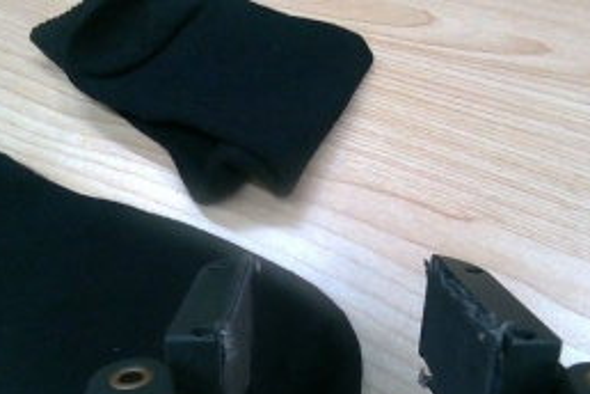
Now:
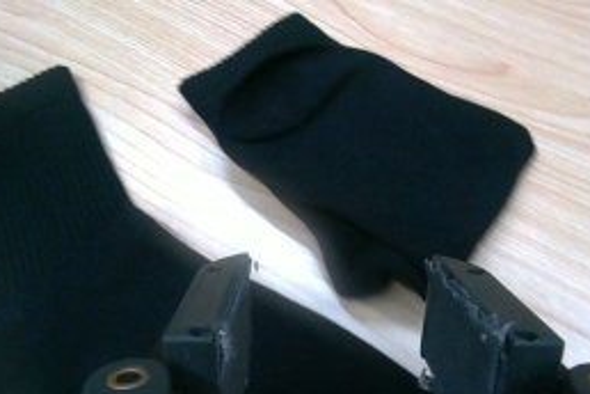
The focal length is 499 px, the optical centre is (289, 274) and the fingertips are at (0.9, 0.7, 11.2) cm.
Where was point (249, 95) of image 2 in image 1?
[100, 35]
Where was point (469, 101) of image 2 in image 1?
[309, 20]
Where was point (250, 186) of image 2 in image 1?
[109, 121]
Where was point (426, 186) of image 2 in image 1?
[270, 95]
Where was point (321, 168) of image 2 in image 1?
[171, 91]
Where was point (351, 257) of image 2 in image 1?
[202, 164]
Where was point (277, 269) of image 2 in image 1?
[138, 189]
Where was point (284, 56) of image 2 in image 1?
out of view
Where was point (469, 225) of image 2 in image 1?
[315, 126]
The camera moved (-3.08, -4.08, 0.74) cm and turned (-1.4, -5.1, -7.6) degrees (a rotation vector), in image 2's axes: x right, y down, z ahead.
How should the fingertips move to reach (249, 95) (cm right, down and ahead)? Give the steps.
Match in image 1: (100, 35)
Lens distortion: small
Corrected for the turn = (100, 35) rotated by (1.4, 5.1, 7.6) degrees = (180, 7)
Parallax in y = 7 - 95 = -88 px
Pixels from centre = 7 - 274 = -267 px
Depth = (focal length * move down - pixels from centre * move ahead) / parallax = (499 * (-4.08) - (-267) * 0.74) / (-88) = (-2035.92 - (-197.58)) / (-88) = -1838.34 / (-88) = 20.9 cm
Right of the camera = (x - centre x) * depth / focal length = (249 - 289) * 20.9 / 499 = -1.7 cm
Down from the camera = (y - centre y) * depth / focal length = (95 - 274) * 20.9 / 499 = -7.5 cm
Offset = (right, down, depth) - fingertips = (-1.7, -7.5, 20.9) - (0.9, 0.7, 11.2) = (-2.6, -8.2, 9.7) cm
Would the fingertips close on that exact spot? no
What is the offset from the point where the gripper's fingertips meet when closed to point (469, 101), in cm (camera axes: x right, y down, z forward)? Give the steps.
Match in image 1: (309, 20)
Lens distortion: small
Corrected for the turn = (309, 20) rotated by (1.4, 5.1, 7.6) degrees = (389, 10)
Parallax in y = 10 - 101 = -91 px
Pixels from centre = 10 - 274 = -264 px
Depth = (focal length * move down - pixels from centre * move ahead) / parallax = (499 * (-4.08) - (-264) * 0.74) / (-91) = (-2035.92 - (-195.36)) / (-91) = -1840.56 / (-91) = 20.2 cm
Right of the camera = (x - centre x) * depth / focal length = (469 - 289) * 20.2 / 499 = 7.3 cm
Down from the camera = (y - centre y) * depth / focal length = (101 - 274) * 20.2 / 499 = -7.0 cm
Offset = (right, down, depth) - fingertips = (7.3, -7.0, 20.2) - (0.9, 0.7, 11.2) = (6.4, -7.7, 9.0) cm
Would the fingertips close on that exact spot? no
